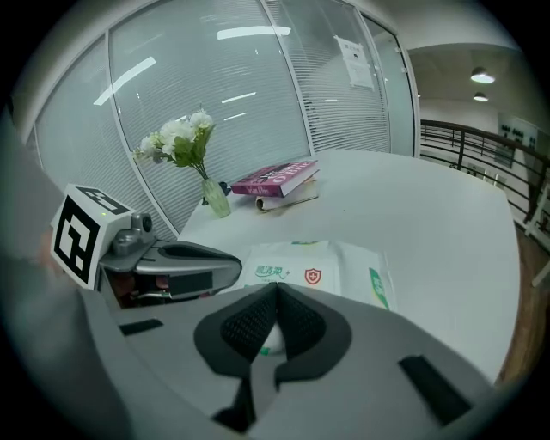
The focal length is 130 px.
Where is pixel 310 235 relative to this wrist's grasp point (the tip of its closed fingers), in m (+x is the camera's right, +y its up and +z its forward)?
(0.064, 0.028, 0.117)

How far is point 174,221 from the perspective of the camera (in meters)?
0.756

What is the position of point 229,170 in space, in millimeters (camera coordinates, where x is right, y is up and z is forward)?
(-301, 308, 742)

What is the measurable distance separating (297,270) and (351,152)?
80.4 cm

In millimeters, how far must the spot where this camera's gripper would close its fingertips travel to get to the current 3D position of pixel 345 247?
89

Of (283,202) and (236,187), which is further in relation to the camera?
(236,187)

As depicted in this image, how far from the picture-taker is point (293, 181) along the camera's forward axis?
27.3 cm

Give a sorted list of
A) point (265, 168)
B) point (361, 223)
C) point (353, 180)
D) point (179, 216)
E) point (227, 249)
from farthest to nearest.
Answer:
point (179, 216), point (265, 168), point (353, 180), point (227, 249), point (361, 223)

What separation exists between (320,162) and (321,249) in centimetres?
59.2

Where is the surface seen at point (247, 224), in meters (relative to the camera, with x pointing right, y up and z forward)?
(-0.074, -0.010, 0.315)

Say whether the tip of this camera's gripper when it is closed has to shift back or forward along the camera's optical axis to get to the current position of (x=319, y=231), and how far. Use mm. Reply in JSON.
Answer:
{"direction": "forward", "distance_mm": 118}

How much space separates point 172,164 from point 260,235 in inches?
30.44

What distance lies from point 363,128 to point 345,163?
0.819 meters

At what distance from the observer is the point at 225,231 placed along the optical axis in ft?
1.050

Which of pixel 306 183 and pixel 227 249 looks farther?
pixel 306 183

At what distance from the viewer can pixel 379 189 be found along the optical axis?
274 mm

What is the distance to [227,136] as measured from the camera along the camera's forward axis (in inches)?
25.53

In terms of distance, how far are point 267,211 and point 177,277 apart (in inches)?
10.40

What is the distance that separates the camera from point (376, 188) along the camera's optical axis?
0.279 metres

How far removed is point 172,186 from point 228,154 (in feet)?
1.322

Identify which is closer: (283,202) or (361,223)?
(361,223)

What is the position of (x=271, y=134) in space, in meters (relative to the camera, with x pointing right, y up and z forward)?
(-0.043, 0.534, 0.718)

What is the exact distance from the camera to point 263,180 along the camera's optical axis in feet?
1.043

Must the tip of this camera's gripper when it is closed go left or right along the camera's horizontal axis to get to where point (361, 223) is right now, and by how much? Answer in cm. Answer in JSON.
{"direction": "right", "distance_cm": 15.5}

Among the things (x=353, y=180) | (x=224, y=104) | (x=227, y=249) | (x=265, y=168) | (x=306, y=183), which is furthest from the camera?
(x=224, y=104)

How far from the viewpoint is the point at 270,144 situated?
746 mm

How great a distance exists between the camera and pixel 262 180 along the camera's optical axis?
32.4cm
